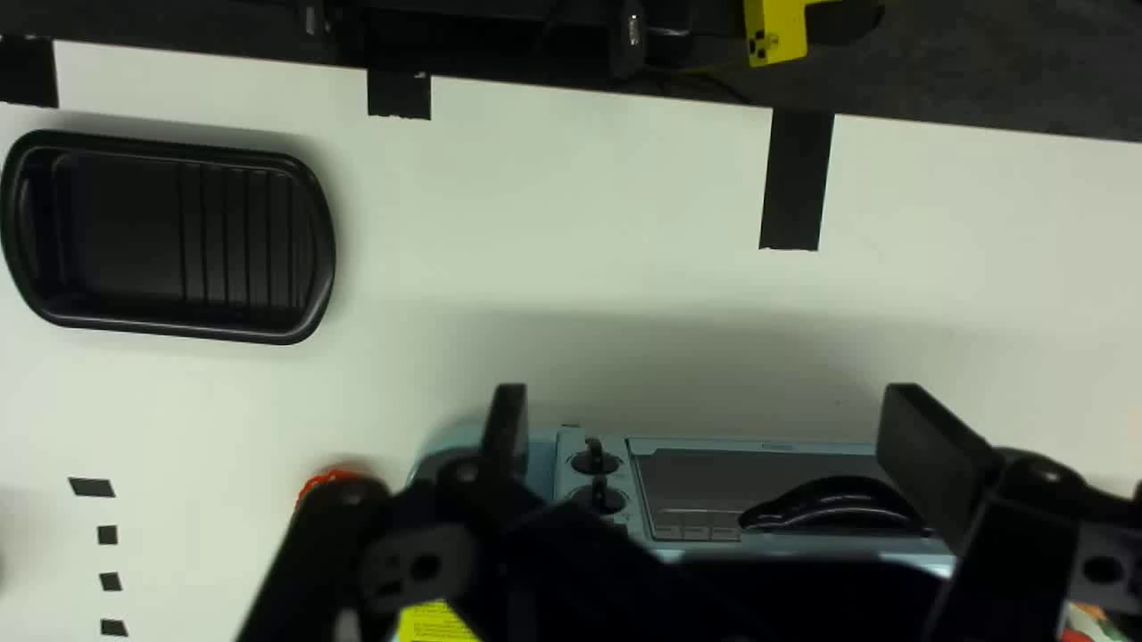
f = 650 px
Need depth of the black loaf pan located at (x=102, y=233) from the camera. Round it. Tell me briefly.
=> It's 53 cm away.
